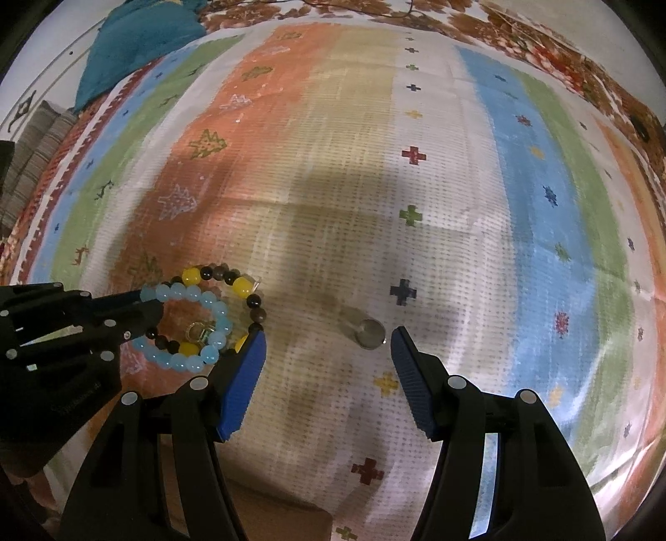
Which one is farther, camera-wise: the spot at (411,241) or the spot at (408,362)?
spot at (411,241)

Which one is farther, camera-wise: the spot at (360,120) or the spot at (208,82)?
spot at (208,82)

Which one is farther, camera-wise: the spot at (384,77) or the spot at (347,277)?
spot at (384,77)

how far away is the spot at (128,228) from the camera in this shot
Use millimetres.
179

